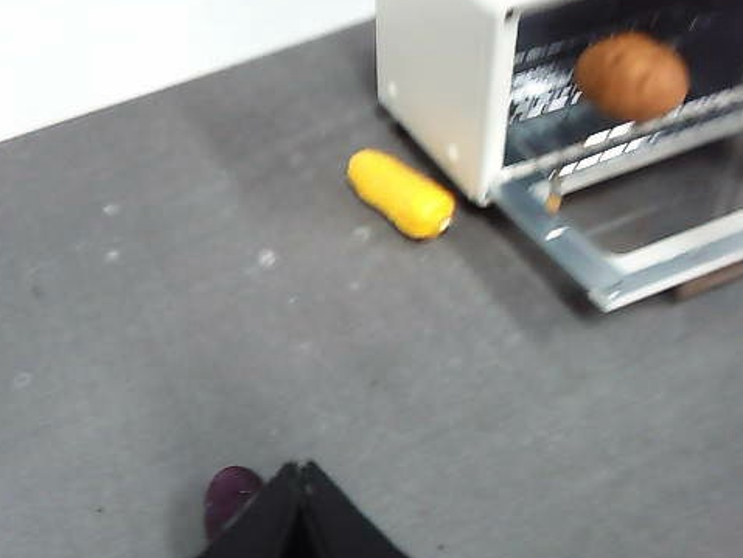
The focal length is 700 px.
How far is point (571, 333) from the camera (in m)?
0.536
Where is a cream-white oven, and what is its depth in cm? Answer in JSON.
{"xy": [442, 62], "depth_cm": 57.7}
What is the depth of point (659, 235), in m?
0.585
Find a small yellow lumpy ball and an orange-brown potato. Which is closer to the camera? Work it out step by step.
Small yellow lumpy ball: pixel (403, 195), depth: about 61.3 cm
Orange-brown potato: pixel (631, 76), depth: about 53.4 cm
Compare the depths: 53.4 < 61.3
Closer to the camera: orange-brown potato
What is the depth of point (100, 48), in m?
0.795
